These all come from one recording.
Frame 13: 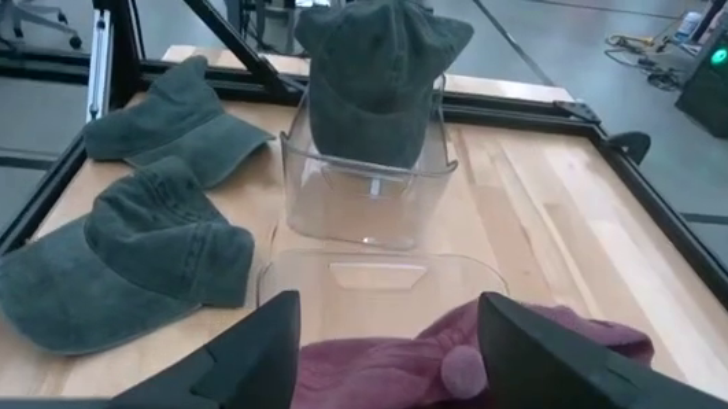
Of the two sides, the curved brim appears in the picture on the left.
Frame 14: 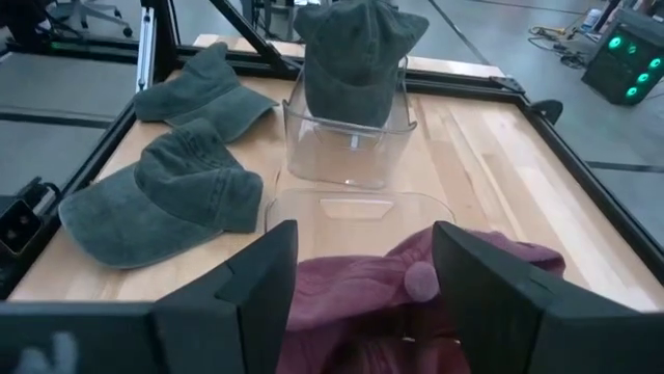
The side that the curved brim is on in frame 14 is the left.
